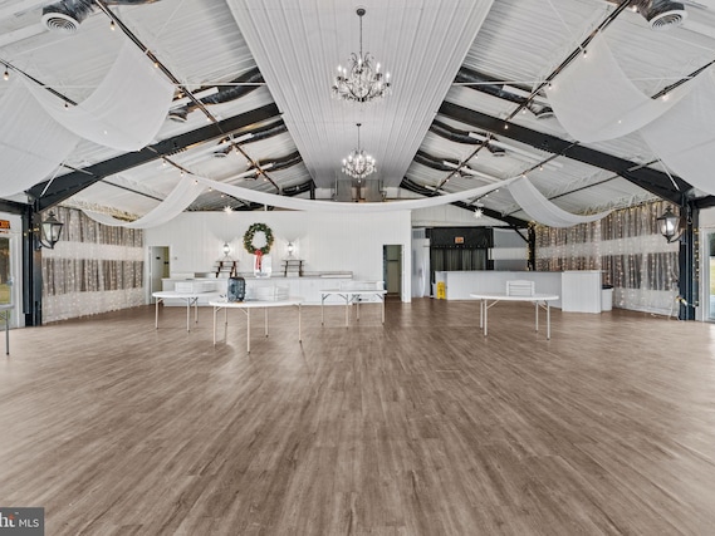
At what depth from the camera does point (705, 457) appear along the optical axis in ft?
8.33

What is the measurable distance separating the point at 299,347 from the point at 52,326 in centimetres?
588

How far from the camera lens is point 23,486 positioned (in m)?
2.24

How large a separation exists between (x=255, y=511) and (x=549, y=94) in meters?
5.16

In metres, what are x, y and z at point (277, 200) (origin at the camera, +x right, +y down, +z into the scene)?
(-1.58, -1.33, 8.41)

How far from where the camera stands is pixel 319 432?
9.65 ft

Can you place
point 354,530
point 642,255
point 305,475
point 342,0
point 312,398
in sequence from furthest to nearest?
point 642,255 → point 342,0 → point 312,398 → point 305,475 → point 354,530

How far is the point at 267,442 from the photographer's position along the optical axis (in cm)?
278

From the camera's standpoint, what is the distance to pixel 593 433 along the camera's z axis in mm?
2919

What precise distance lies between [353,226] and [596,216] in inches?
286

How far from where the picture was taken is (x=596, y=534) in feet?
5.94

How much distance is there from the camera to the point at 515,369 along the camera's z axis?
15.5 feet

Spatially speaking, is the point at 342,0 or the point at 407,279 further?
the point at 407,279

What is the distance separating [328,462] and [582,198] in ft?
37.1

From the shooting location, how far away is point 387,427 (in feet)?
9.94

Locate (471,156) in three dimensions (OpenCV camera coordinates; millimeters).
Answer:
(2837, -2774, 10581)

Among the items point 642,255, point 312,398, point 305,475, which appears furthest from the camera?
point 642,255

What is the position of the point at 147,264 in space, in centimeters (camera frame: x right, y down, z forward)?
(-683, -12, 1394)

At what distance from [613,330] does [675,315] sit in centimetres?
292

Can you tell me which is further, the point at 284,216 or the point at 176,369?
the point at 284,216

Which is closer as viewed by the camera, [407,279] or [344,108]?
[344,108]

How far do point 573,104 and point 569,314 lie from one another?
6625 mm

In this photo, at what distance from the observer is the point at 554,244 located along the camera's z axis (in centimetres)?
1472
